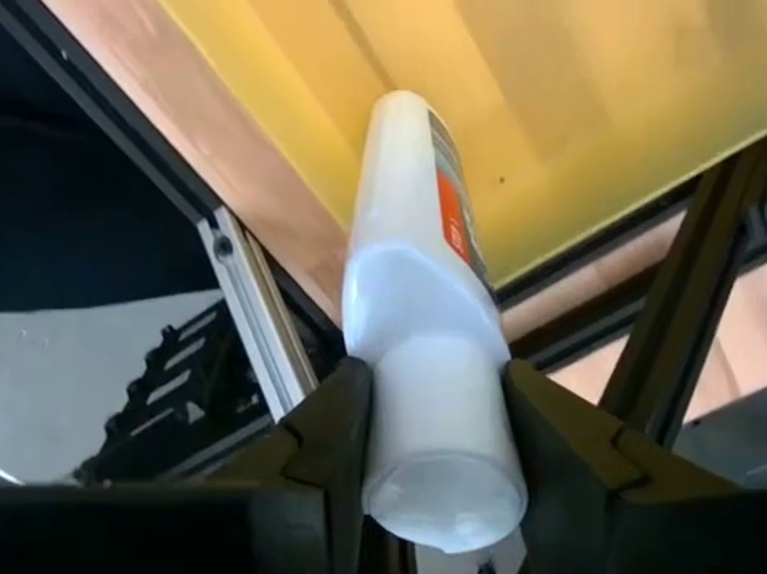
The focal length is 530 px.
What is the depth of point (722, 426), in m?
1.466
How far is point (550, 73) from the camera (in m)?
0.241
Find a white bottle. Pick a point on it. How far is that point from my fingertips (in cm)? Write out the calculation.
Where the fingertips would meet: at (437, 380), depth ≈ 10.9 cm
White bottle: at (444, 496), depth ≈ 8.1 cm
Forward = object depth - fingertip depth = 8.1 - 10.9 = -2.8 cm
Right of the fingertips ≈ -0.1 cm
Down from the fingertips ≈ 1.3 cm
Total distance = √(forward² + right² + down²) = √((-2.8)² + (-0.1)² + 1.3²) = 3.1 cm
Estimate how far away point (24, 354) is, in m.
1.284
